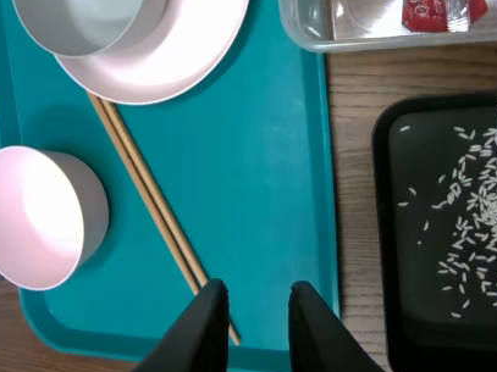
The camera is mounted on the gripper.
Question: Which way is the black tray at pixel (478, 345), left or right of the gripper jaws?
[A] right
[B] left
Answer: [A] right

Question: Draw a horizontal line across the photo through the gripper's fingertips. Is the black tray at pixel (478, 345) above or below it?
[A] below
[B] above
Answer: [A] below

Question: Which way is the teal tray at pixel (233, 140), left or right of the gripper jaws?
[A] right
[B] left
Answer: [B] left

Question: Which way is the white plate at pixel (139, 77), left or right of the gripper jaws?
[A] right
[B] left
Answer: [B] left

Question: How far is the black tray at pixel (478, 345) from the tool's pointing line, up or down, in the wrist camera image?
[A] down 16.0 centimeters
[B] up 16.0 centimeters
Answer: [A] down 16.0 centimeters

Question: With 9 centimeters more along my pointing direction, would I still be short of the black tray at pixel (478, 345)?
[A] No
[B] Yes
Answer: [B] Yes

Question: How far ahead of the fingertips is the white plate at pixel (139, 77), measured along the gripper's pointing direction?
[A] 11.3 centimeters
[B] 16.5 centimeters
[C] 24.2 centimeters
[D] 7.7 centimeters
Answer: [C] 24.2 centimeters

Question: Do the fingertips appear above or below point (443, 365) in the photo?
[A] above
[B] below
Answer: [A] above

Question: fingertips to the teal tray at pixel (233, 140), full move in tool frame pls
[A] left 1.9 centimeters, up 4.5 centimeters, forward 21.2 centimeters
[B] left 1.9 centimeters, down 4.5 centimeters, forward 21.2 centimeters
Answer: [B] left 1.9 centimeters, down 4.5 centimeters, forward 21.2 centimeters

